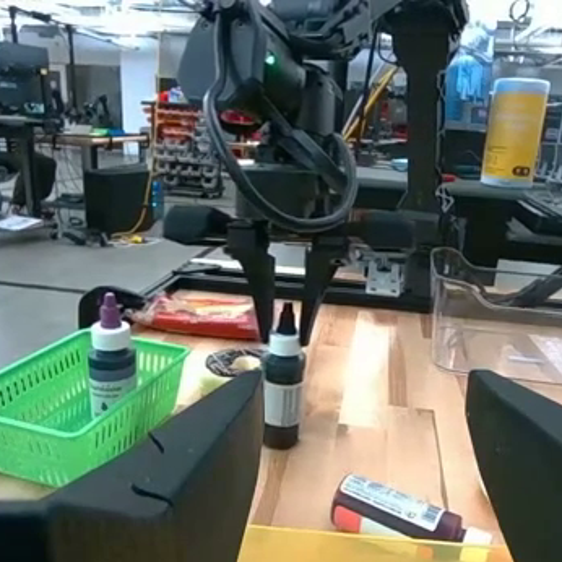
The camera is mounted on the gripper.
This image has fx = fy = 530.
Would a 0.21 m advance of the TCP along its approach vector fall short of the small food-colouring bottle at (281, 390)? -> Yes
how far to strafe and how far to raise or lower to aim at the small food-colouring bottle at (281, 390) -> Left by 0.042 m, down by 0.153 m
